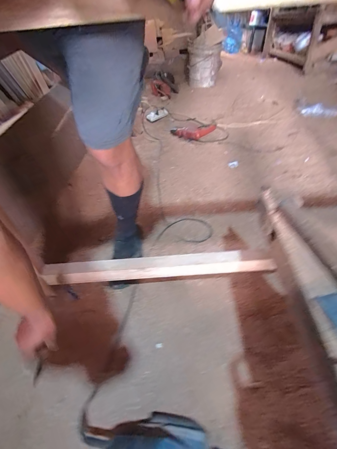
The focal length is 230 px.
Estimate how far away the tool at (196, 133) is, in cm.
158.2
